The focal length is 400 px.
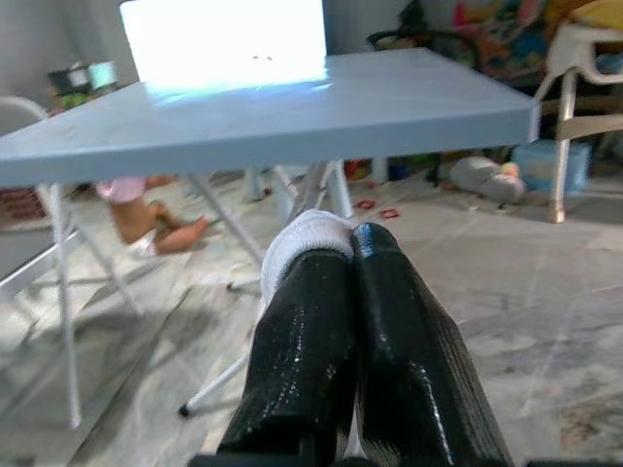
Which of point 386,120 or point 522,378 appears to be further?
point 522,378

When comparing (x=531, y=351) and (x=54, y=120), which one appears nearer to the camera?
(x=54, y=120)

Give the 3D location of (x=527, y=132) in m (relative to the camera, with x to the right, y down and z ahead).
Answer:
(0.265, -0.117, 0.485)

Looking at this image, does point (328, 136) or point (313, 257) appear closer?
point (313, 257)

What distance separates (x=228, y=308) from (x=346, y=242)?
1288mm

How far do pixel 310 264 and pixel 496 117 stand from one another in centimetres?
48.5

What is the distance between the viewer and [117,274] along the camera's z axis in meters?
1.233

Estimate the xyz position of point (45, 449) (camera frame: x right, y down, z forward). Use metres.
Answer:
(-0.628, 0.527, 0.954)

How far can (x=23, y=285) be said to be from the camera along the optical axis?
0.911 meters

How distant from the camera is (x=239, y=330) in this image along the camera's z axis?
1.221 metres

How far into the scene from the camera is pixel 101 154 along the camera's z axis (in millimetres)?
530

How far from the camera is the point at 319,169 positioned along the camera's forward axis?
733mm

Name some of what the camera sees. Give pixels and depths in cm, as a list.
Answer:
- white cloth (304, 233): 8.6 cm

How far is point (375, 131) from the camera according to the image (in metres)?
0.495

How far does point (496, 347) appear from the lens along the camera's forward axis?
1.052 metres

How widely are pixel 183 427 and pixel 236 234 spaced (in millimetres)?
521

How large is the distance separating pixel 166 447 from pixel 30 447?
1.126ft

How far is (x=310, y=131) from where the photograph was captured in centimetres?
49.6
